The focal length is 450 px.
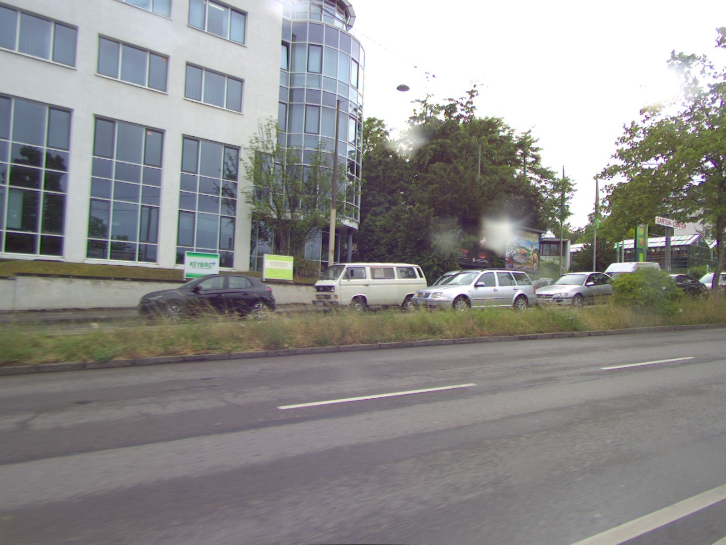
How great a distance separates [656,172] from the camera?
1798 centimetres

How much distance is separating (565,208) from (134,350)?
3197 centimetres

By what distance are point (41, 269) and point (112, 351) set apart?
34.9ft

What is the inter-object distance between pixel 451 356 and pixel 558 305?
20.5 ft

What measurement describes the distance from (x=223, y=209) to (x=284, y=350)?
1507cm

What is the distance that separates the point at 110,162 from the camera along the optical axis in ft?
64.3

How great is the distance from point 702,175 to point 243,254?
20214mm

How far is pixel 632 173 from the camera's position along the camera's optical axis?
2081 cm

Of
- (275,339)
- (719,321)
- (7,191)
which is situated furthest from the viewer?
(7,191)

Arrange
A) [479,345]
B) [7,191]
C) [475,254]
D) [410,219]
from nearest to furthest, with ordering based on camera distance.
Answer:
1. [479,345]
2. [7,191]
3. [410,219]
4. [475,254]

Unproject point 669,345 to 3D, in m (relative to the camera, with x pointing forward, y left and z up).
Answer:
(10.39, -7.14, -1.64)

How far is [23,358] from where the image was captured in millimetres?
7214

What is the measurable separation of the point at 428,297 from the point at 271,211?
14297 mm

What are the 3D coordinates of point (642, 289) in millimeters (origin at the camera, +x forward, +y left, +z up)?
(15345, -9586, -562)

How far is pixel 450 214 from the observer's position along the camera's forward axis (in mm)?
26236

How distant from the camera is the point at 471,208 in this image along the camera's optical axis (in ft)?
85.6

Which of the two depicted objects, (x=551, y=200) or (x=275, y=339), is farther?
(x=551, y=200)

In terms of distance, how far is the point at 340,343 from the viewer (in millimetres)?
9667

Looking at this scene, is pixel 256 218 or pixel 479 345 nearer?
pixel 479 345

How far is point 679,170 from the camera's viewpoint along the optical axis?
16.2m

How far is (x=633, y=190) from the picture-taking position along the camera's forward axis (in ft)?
57.7

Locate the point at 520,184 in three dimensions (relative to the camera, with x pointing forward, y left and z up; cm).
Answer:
(2827, -994, 533)

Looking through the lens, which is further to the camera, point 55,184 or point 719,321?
point 55,184
